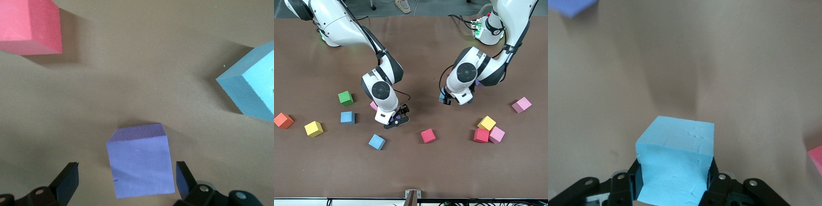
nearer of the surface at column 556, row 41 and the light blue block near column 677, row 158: light blue block near column 677, row 158
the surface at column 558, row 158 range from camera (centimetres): 34
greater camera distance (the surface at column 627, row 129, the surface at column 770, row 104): surface at column 627, row 129
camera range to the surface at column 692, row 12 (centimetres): 24
